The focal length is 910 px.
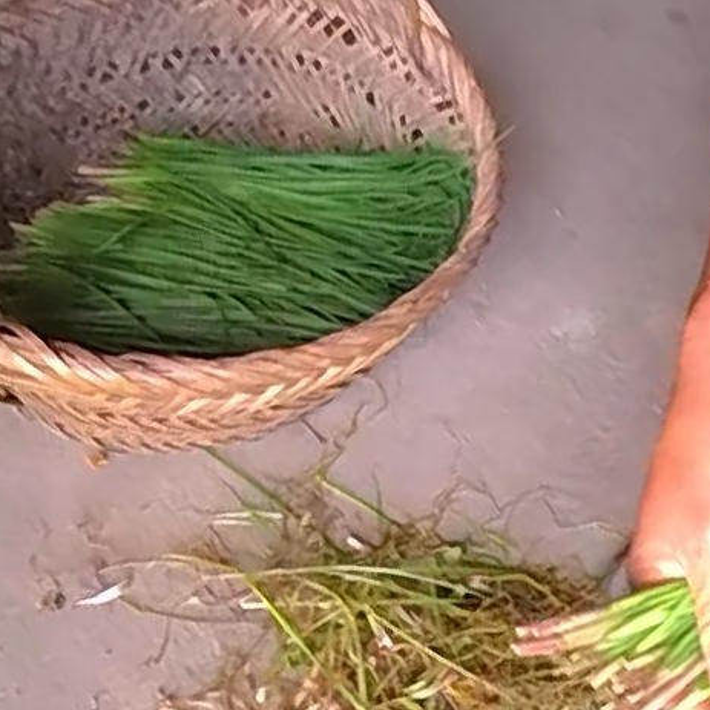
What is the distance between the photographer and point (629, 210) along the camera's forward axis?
83.5cm

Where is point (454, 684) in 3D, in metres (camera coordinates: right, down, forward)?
(0.055, 0.182, 0.485)

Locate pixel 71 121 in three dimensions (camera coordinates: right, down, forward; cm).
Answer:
(-23.9, -19.4, 81.0)

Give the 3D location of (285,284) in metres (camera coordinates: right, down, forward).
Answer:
(-0.046, -0.046, 0.643)

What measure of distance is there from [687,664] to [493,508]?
0.293 metres

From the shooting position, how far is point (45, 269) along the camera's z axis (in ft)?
2.134

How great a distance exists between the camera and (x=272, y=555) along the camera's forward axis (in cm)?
58.0

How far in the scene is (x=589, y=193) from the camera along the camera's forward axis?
860 millimetres

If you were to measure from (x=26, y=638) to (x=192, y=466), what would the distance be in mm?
148

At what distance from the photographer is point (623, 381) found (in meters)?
0.674

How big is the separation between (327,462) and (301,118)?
0.331 metres

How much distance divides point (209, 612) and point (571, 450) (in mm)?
265

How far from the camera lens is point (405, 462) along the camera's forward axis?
625 millimetres

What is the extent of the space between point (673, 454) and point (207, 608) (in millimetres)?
331

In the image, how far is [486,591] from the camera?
1.778 ft

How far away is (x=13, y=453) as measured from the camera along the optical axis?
641 mm

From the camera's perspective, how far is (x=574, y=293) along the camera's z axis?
0.731 meters

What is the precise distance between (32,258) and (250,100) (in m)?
0.262
